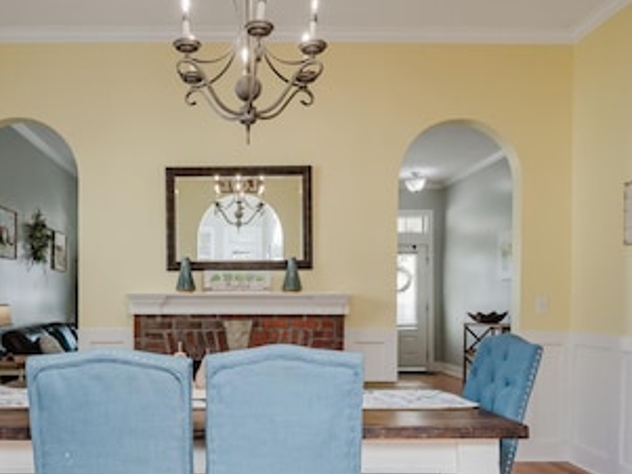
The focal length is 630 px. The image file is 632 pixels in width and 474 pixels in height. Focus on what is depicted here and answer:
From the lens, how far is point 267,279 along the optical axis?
431cm

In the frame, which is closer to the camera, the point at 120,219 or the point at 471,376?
the point at 471,376

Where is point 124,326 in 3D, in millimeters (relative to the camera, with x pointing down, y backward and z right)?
(609, -4151, -1307)

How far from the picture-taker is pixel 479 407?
2221 mm

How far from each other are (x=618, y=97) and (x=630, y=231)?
0.84 metres

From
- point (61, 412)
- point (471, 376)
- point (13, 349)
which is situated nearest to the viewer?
point (61, 412)

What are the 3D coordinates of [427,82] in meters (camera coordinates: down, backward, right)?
(-1.01, -4.58, 0.72)

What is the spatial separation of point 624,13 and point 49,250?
228 inches

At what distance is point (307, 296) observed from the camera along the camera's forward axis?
4.16m

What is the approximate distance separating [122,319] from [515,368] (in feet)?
9.15

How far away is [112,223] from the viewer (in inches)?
166

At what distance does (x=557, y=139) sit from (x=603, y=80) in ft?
1.45

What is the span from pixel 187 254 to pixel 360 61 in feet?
5.70

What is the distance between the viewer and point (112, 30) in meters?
4.24

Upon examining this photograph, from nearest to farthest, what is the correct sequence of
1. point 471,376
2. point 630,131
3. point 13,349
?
point 471,376 < point 630,131 < point 13,349

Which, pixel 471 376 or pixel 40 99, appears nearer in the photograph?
pixel 471 376

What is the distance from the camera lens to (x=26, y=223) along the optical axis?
637cm

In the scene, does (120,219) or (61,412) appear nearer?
(61,412)

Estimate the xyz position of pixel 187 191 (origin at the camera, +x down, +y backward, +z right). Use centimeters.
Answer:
(-29, -427, -88)

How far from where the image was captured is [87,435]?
1448 mm

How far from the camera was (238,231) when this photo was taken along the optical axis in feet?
14.1

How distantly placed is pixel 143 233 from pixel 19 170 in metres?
2.84

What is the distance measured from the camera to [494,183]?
8265 mm
